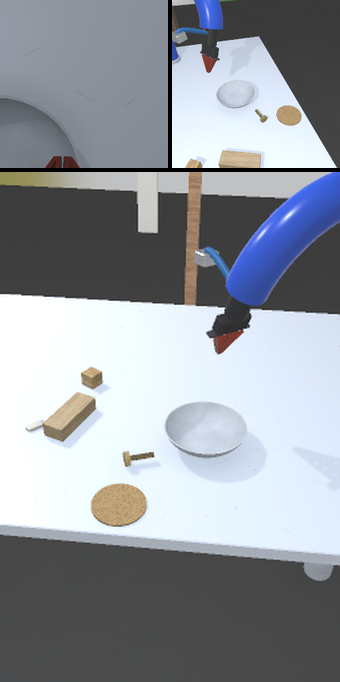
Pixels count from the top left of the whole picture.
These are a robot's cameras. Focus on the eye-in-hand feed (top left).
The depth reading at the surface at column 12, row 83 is 310 millimetres.
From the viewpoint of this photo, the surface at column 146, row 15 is 307 millimetres away.
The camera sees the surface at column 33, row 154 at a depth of 317 millimetres.
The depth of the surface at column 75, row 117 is 318 millimetres.
